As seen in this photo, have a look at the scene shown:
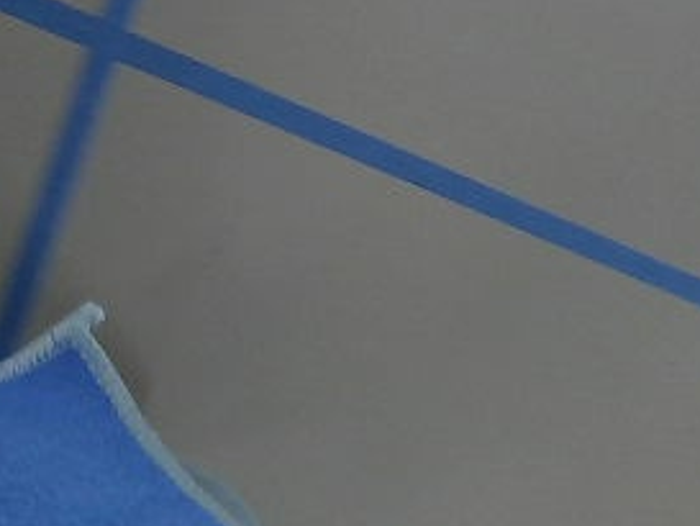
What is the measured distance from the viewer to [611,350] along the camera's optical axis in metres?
0.465

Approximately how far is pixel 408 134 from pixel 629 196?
3.78 inches

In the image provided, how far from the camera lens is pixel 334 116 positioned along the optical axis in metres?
0.404

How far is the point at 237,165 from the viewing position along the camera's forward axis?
392mm

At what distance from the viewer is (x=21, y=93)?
1.179 feet

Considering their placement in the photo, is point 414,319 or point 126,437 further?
point 414,319

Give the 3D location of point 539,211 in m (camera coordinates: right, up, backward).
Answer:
(0.069, 0.019, -0.443)

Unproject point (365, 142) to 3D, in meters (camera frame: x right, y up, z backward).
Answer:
(0.005, 0.041, -0.409)

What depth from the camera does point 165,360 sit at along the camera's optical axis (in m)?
0.392

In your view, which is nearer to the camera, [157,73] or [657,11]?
[157,73]

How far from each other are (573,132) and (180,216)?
15.1 centimetres

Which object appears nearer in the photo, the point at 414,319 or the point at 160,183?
the point at 160,183

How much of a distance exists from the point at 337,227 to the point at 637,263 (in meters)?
0.126

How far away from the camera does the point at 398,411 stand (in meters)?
0.431

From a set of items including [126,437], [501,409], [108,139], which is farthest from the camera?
[501,409]

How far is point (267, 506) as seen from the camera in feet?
1.361

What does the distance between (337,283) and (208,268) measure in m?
0.047

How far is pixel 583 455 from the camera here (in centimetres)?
46.7

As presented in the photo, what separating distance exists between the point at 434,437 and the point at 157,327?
114mm

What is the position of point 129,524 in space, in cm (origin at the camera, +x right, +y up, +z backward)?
(-5.1, -6.1, -27.5)

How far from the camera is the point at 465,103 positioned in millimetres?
424

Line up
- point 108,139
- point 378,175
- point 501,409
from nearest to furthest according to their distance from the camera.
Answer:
point 108,139, point 378,175, point 501,409

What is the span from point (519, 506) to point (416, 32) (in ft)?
0.597
